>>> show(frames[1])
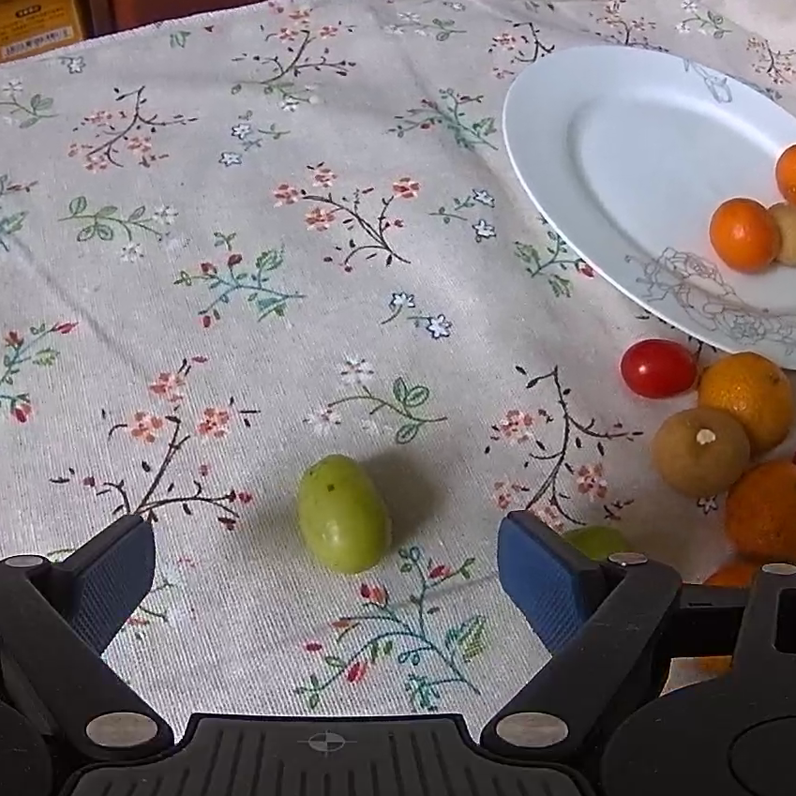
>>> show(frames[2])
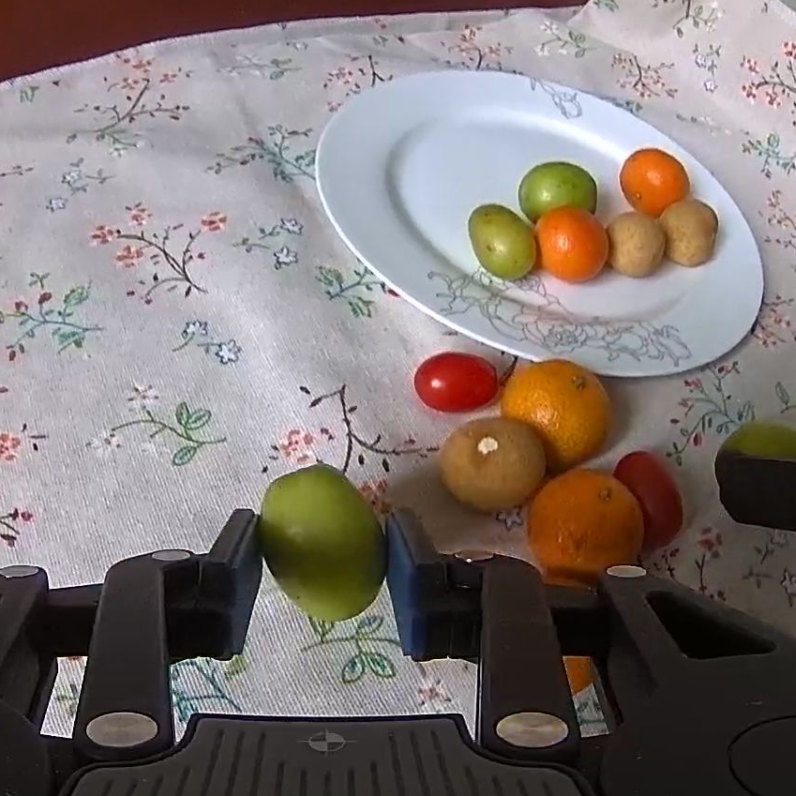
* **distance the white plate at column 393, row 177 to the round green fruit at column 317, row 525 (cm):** 19.0
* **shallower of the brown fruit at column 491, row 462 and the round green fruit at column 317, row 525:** round green fruit
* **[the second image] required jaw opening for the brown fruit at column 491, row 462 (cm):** 3.0
